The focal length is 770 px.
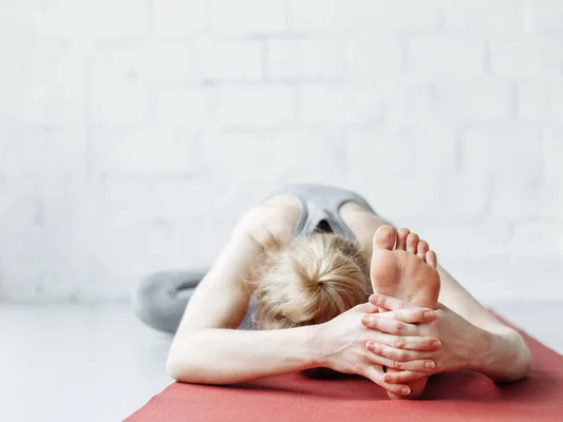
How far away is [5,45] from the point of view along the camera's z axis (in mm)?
3530

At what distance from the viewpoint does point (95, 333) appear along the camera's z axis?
8.71 feet

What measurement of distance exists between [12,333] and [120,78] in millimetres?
1339

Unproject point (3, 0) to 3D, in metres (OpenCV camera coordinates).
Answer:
(-1.26, -0.96, 3.51)

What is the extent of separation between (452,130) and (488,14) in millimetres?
540

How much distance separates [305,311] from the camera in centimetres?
152

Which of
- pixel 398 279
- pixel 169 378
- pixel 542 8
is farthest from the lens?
pixel 542 8

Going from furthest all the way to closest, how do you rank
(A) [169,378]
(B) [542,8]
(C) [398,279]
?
(B) [542,8], (A) [169,378], (C) [398,279]

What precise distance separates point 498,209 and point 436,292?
7.17ft

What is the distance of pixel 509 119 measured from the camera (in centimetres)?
340

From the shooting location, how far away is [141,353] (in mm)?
2242

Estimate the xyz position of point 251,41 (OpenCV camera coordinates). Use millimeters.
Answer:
(-133, -762, 3446)

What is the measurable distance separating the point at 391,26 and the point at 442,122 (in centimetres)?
49

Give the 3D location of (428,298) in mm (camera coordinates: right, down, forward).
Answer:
(258, 153, 1341)

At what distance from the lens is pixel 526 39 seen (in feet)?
11.1

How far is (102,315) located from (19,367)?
1.06 meters

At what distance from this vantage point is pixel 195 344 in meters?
1.54

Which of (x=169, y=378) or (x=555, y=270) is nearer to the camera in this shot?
(x=169, y=378)

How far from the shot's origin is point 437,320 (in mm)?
1352

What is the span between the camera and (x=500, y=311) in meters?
3.09

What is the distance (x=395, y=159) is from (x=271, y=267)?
1877 millimetres

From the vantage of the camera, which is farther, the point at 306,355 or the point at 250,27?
the point at 250,27

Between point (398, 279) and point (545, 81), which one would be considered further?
point (545, 81)
